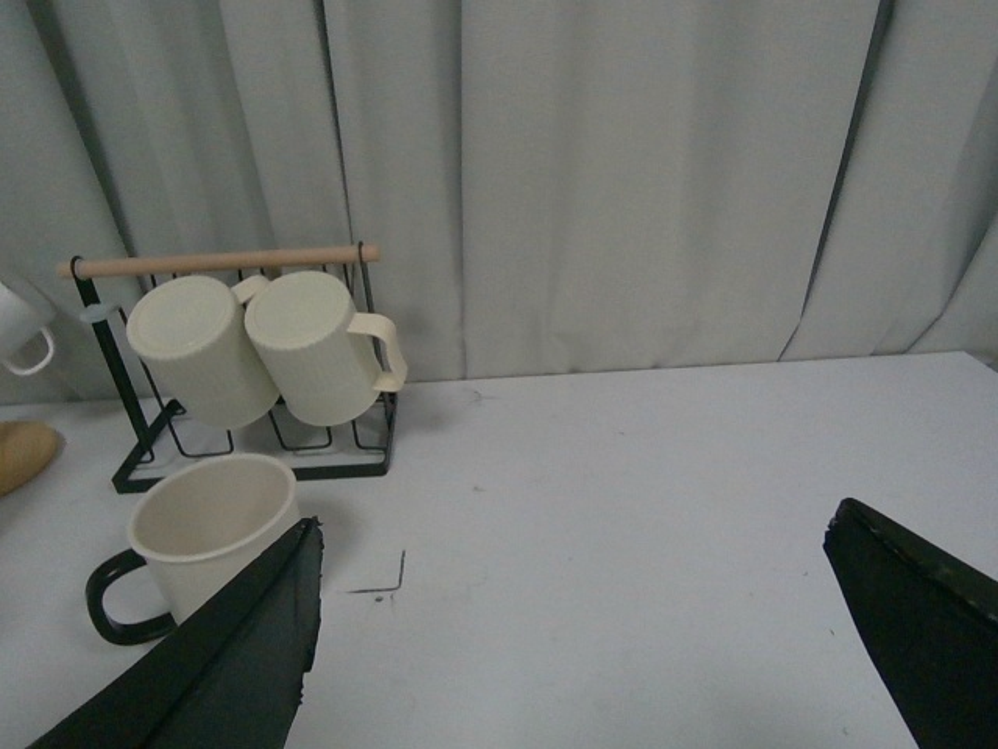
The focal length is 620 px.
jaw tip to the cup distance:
15 in
